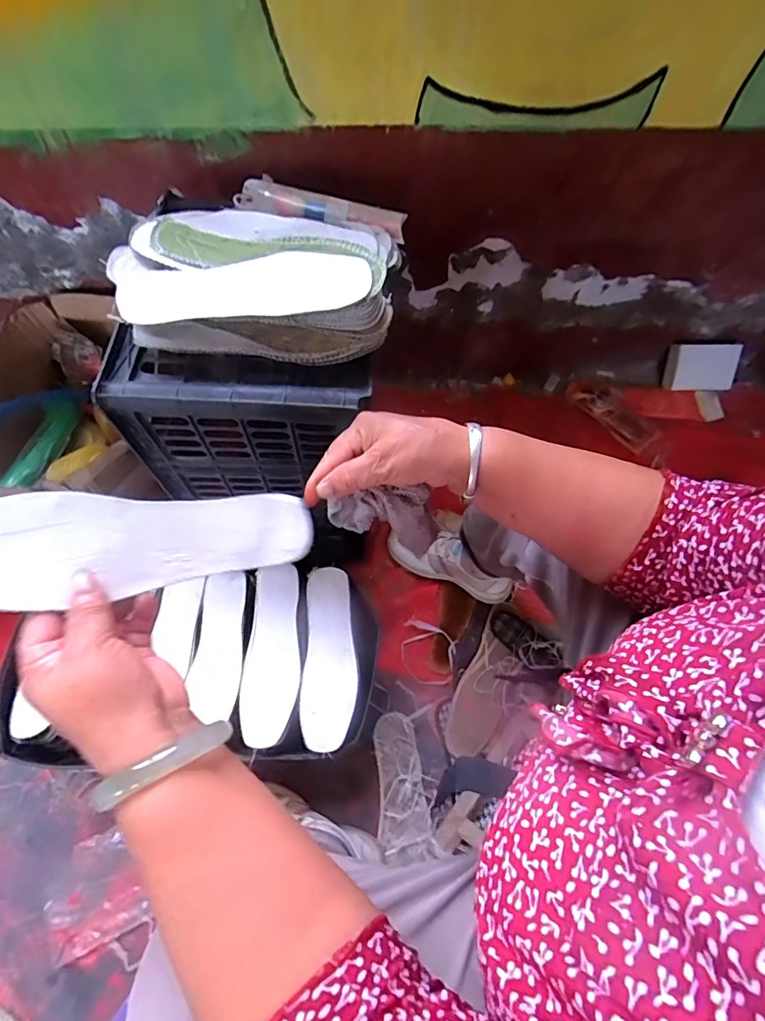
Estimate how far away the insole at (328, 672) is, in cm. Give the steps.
Edge pixels: (336, 568), (323, 754)
Actual span ≈ 25.3 cm
Span in pixels = √((336 - 323)² + (754 - 568)²) = 186 px
Focal length ≈ 450 px
Depth = focal length · actual span / span in pixels = 450 · 25.3 / 186 = 61.2 cm
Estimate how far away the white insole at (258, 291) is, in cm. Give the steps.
Edge pixels: (114, 284), (370, 291)
Actual span ≈ 24.3 cm
Span in pixels = √((370 - 114)² + (291 - 284)²) = 256 px
Depth = focal length · actual span / span in pixels = 450 · 24.3 / 256 = 42.7 cm
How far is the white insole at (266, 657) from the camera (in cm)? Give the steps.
Edge pixels: (287, 564), (260, 750)
Actual span ≈ 25.1 cm
Span in pixels = √((287 - 260)² + (750 - 564)²) = 188 px
Depth = focal length · actual span / span in pixels = 450 · 25.1 / 188 = 60.1 cm
